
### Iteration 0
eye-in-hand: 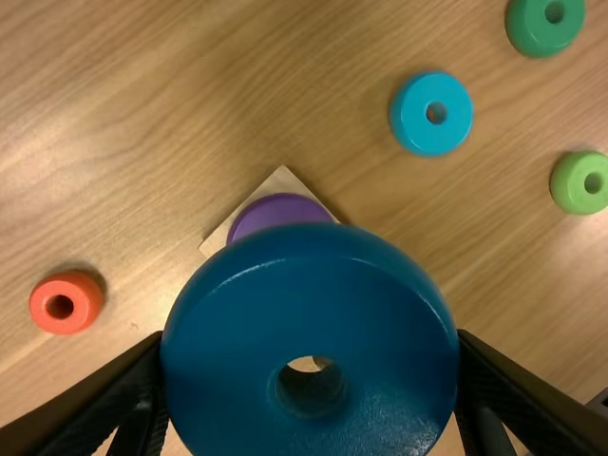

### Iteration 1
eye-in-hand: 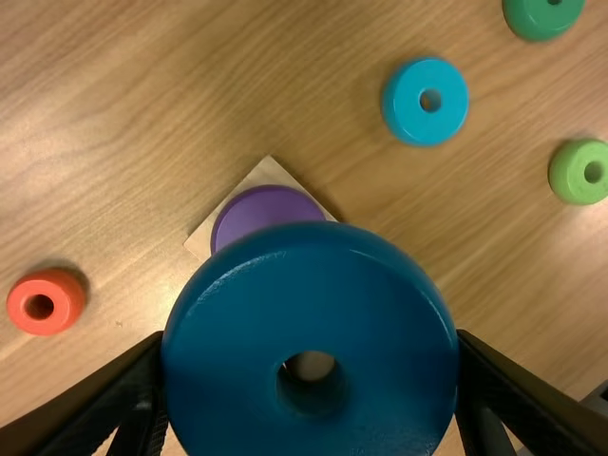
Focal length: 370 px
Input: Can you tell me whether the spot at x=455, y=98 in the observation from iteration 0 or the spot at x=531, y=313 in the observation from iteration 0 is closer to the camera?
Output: The spot at x=455, y=98 in the observation from iteration 0.
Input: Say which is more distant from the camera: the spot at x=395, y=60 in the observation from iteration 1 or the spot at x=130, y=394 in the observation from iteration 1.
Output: The spot at x=395, y=60 in the observation from iteration 1.
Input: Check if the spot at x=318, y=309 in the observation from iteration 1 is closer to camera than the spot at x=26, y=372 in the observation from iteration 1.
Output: Yes.
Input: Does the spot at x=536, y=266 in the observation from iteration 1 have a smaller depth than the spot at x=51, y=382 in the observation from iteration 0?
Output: No.
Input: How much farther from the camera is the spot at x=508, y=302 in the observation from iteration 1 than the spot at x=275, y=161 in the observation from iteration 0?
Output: 4 cm.
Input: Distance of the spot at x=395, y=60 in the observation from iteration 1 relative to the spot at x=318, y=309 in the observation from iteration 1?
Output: Approx. 25 cm.
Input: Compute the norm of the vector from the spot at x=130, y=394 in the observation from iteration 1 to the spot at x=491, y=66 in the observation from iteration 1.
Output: Approx. 32 cm.
